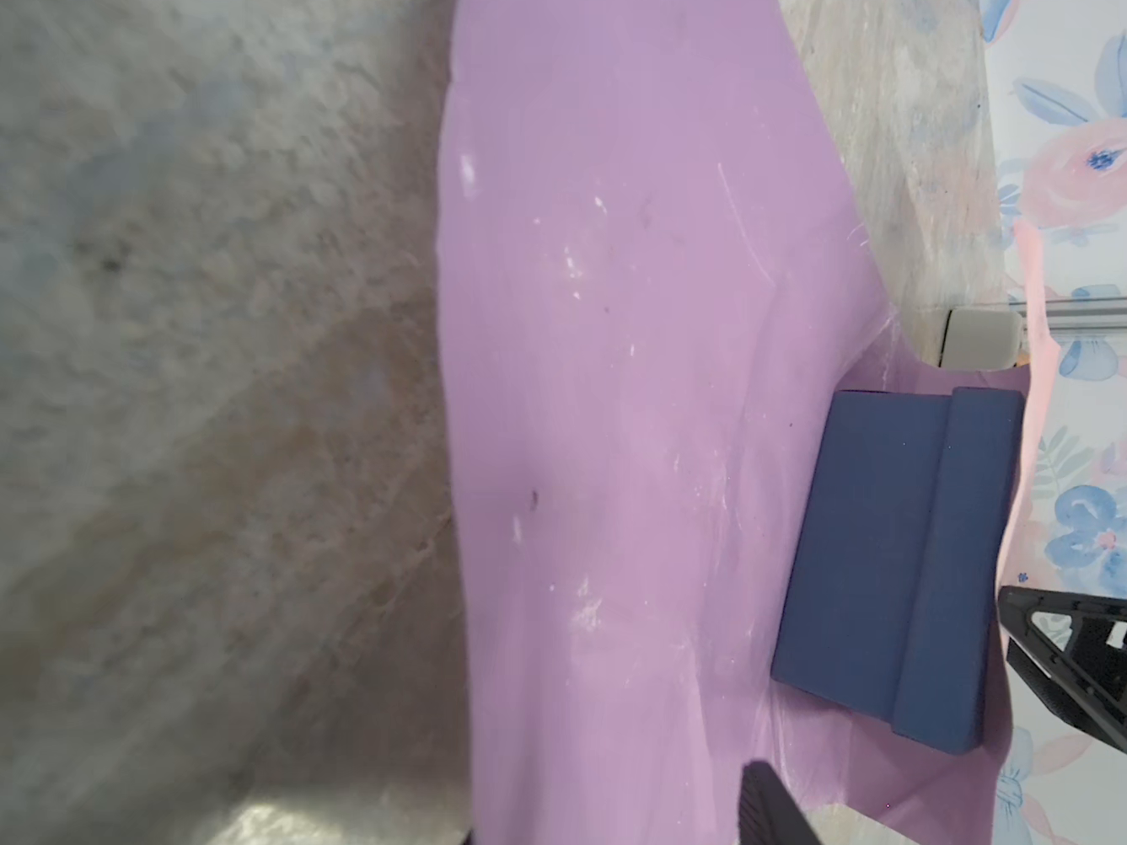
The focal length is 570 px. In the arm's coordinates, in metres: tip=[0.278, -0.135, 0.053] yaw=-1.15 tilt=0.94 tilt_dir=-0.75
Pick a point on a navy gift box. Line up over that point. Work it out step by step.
Navy gift box: at (885, 560)
Going straight down, the gripper lands at: (478, 700)
Error right in the image ≈ 0.167 m
Error up in the image ≈ -0.004 m
Image right, in the arm's axes = (cos(yaw), sin(yaw)) = (cos(-1.15), sin(-1.15)) = (0.408, -0.913)
Image up, in the arm's axes = (-sin(yaw), cos(yaw)) = (0.913, 0.408)
Move = error right × image right + error up × image up = 0.167 × (0.408, -0.913) + (-0.004) × (0.913, 0.408) = (0.064, -0.154) m
Goal = tip + move = (0.278, -0.135) + (0.064, -0.154) = (0.342, -0.289) m
Length of the move = √(0.064² + (-0.154)²) = 0.167 m
Lined up already (within 0.02 m)? 0.167 ≥ 0.02, so no
